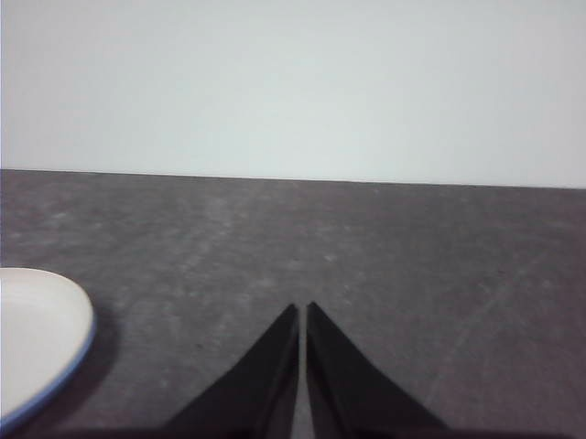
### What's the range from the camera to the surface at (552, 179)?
around 69.1 centimeters

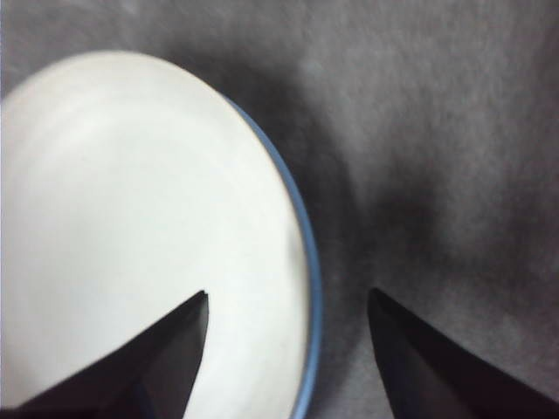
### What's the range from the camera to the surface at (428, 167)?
around 14.9 centimeters

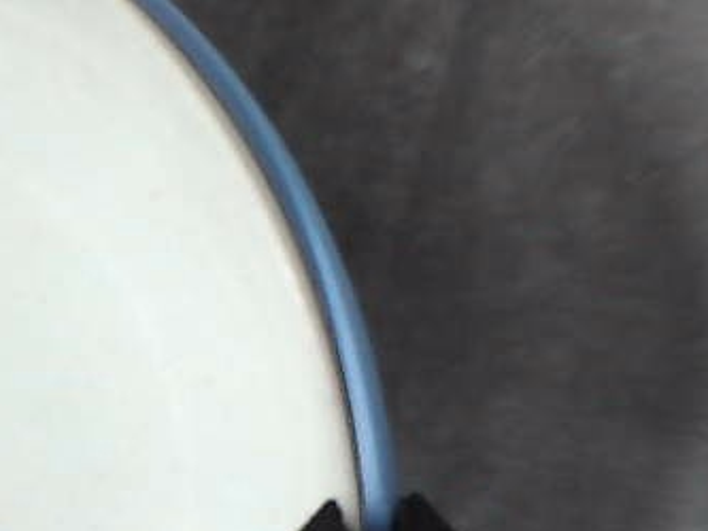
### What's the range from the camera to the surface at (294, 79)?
around 25.2 centimeters

